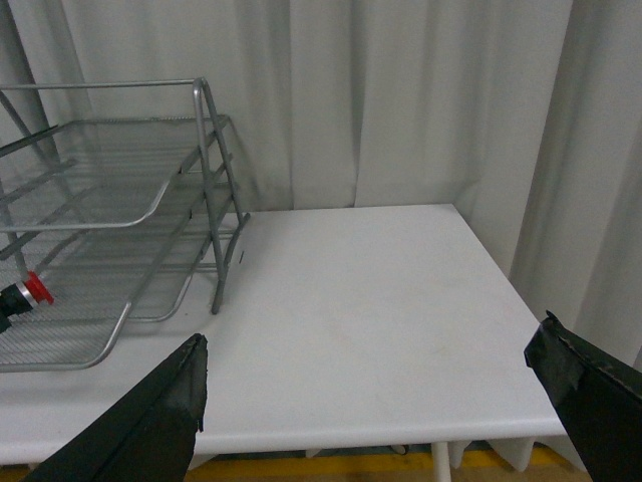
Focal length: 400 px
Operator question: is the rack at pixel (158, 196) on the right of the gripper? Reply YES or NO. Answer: NO
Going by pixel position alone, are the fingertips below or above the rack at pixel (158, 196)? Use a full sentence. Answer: In the photo, the fingertips are below the rack at pixel (158, 196).
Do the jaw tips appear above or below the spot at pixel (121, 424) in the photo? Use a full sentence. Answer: The jaw tips appear above the spot at pixel (121, 424) in the photo.
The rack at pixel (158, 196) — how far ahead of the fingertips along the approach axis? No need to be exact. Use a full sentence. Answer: Looking down the gripper's axis, the fingertips are behind the rack at pixel (158, 196) by 12 in.
